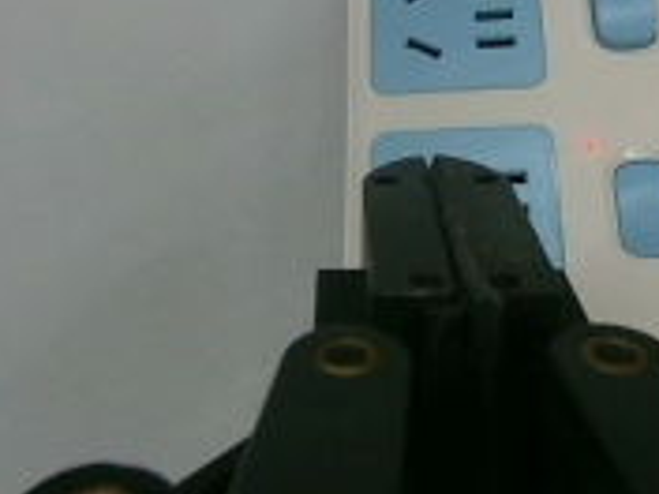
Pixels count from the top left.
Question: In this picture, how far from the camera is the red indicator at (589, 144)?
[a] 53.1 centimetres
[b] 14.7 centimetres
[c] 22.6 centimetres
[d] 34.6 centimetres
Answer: b

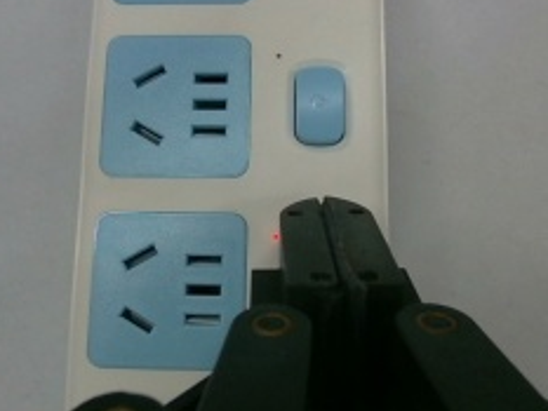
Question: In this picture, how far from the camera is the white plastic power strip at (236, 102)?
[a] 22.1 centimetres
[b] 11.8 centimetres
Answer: b

